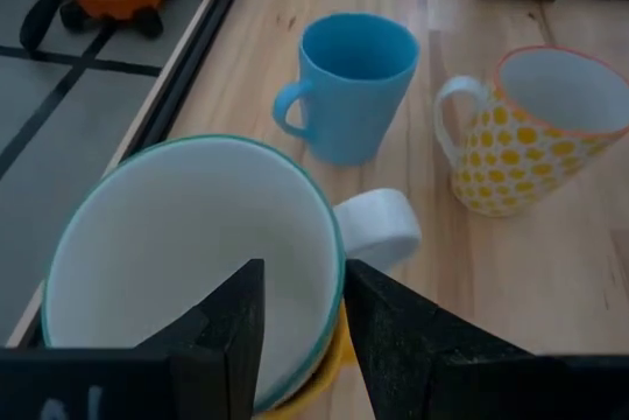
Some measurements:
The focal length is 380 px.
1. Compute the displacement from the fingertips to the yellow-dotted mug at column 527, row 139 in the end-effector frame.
0.144m right, 0.020m up, 0.137m forward
